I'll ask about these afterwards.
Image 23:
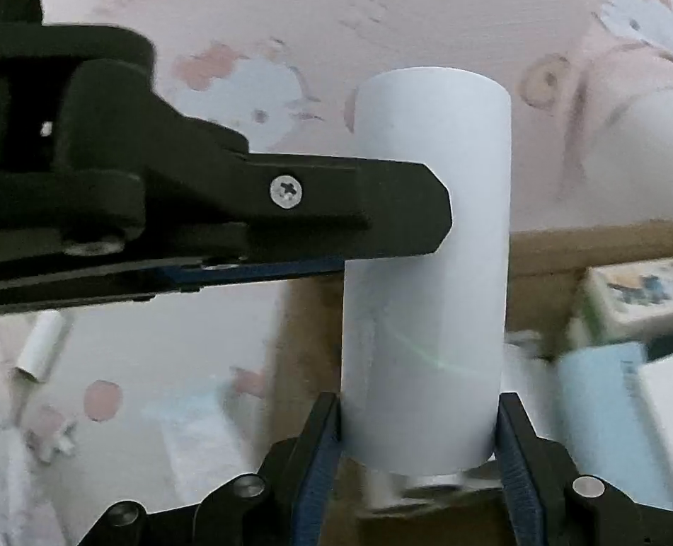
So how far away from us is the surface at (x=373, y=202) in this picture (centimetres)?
approx. 8.2 centimeters
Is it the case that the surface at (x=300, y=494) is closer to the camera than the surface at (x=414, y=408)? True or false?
true
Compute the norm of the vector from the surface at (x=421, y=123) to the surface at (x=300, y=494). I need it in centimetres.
approx. 8.7 centimeters
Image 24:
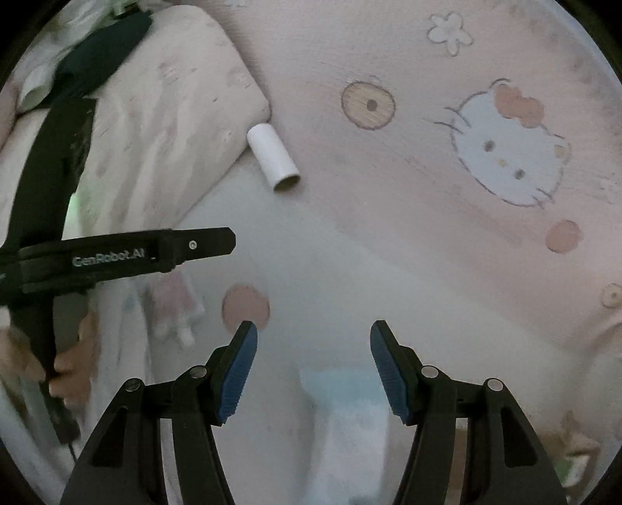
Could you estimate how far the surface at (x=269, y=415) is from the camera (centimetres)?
approx. 27.5 centimeters
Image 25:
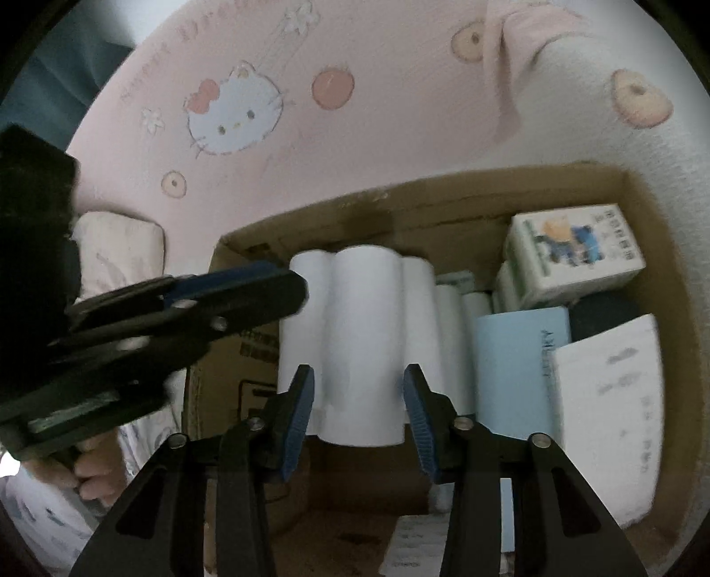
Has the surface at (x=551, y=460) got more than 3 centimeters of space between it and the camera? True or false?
true
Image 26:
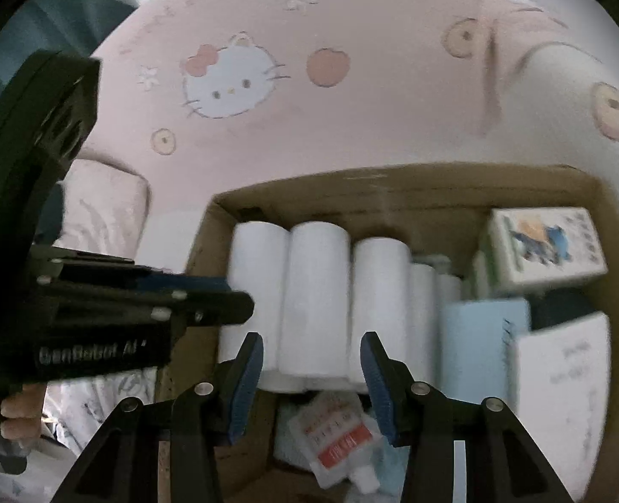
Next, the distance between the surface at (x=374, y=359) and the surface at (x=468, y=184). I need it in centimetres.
approx. 13.4 centimeters
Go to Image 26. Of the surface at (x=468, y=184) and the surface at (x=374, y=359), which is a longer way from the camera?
the surface at (x=468, y=184)
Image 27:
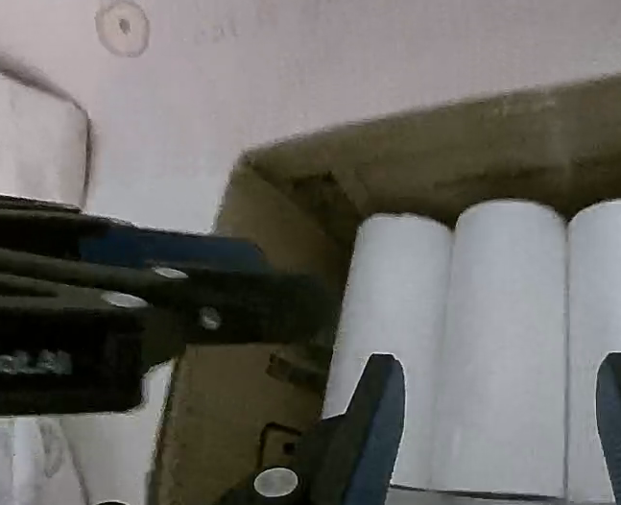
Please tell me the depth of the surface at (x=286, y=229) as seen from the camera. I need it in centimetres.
approx. 26.3 centimeters
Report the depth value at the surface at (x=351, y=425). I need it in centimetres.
approx. 9.8 centimeters
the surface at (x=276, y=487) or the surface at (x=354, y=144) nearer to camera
the surface at (x=276, y=487)
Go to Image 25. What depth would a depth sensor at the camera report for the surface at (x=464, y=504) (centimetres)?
approx. 4.4 centimeters
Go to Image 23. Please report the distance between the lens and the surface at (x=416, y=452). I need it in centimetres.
approx. 10.0 centimeters
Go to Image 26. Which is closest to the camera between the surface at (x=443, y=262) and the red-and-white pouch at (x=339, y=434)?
the red-and-white pouch at (x=339, y=434)
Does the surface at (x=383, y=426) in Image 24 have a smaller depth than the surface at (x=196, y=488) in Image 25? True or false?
false
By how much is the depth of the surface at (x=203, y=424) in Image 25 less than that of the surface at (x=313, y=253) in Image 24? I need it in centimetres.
18.6 centimeters
